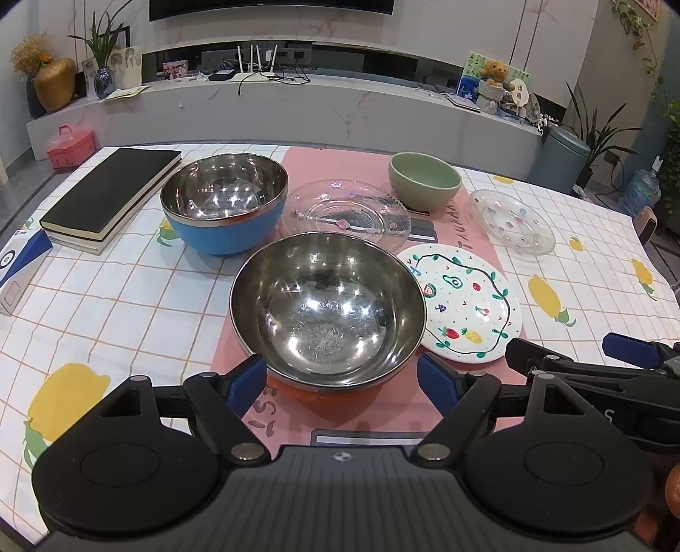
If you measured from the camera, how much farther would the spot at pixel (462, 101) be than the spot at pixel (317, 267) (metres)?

1.094 m

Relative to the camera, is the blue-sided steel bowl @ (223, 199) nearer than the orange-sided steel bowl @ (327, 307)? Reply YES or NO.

NO

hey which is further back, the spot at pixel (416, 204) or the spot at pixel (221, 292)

The spot at pixel (416, 204)

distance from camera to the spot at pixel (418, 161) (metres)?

0.419 m

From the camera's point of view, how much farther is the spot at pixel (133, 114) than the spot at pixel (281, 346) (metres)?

0.991 m

